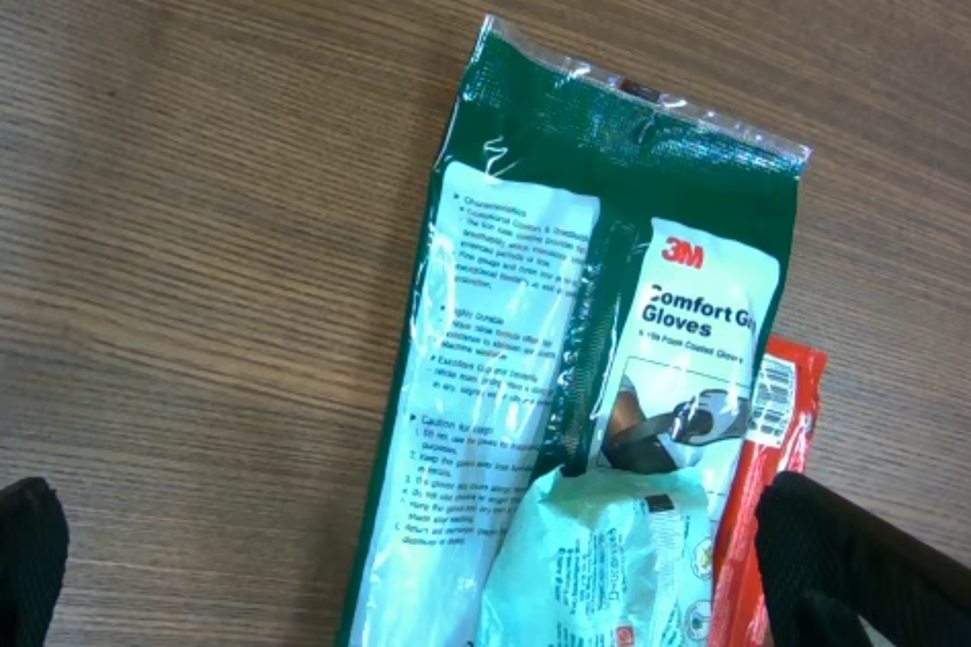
Looking down the gripper's axis, how far ahead of the tips is the black-and-white barcode label?
[A] 23.2 cm
[B] 12.6 cm
Answer: B
Give the distance from the end effector fingertips to the red plastic packet.
[A] 19.6 cm
[B] 41.9 cm
Answer: A
